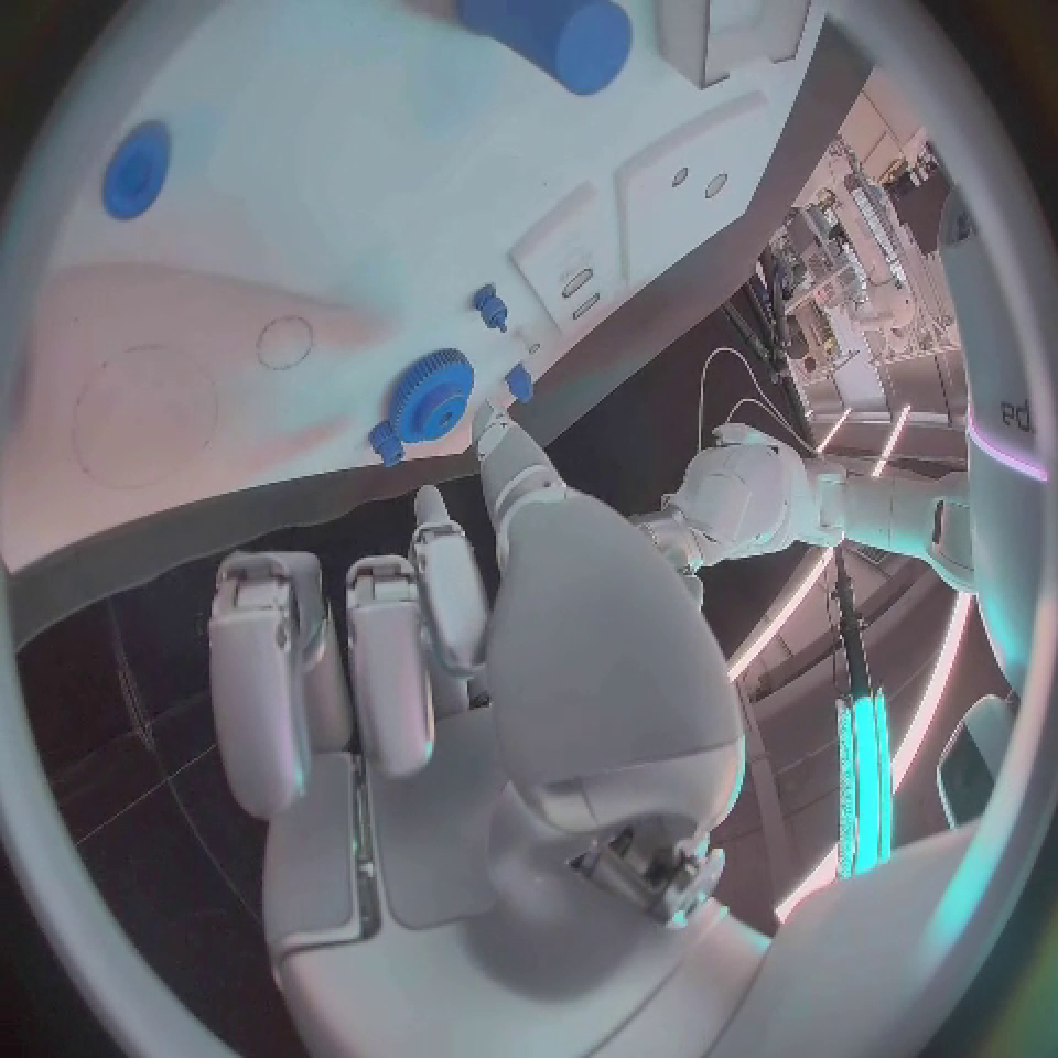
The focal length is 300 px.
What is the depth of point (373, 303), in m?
0.103
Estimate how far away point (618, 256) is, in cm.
16.8
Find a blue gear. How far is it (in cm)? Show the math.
Location: (435, 391)
Edges: (408, 441), (454, 351)
Size in pixels = sqrt((454 - 408)^2 + (441 - 351)^2) = 101 px
Actual size: about 5.7 cm
Depth = focal length * actual size / size in pixels = 300 * 5.7 / 101 = 16.9 cm
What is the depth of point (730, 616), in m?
1.059
